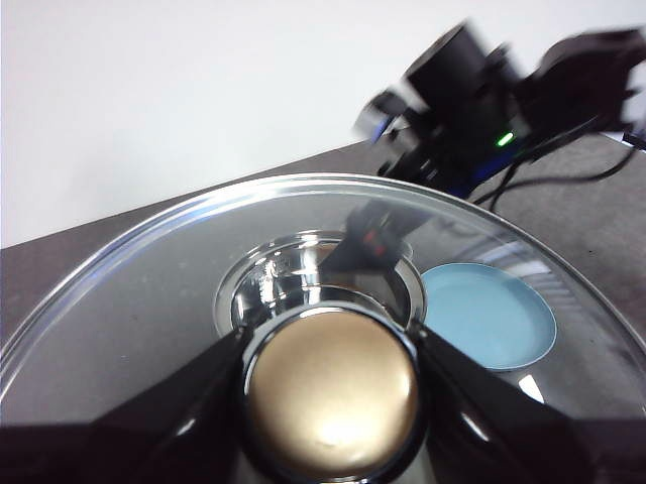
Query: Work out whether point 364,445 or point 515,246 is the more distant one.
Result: point 515,246
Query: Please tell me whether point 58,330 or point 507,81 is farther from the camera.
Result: point 507,81
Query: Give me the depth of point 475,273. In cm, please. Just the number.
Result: 70.2
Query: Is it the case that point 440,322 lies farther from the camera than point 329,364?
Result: Yes
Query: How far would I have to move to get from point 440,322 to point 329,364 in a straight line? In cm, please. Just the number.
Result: 56.1
